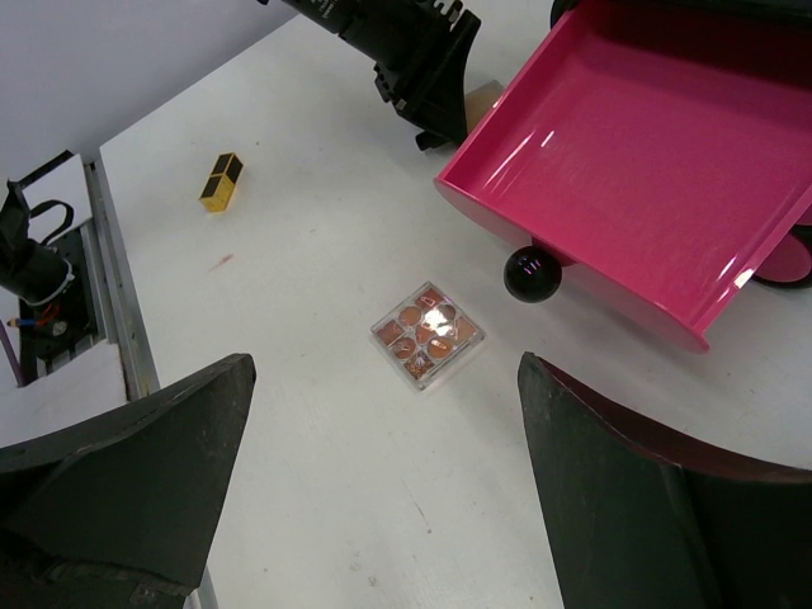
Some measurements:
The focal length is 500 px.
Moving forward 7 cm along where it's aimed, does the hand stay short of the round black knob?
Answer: Yes.
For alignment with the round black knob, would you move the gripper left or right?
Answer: Right.
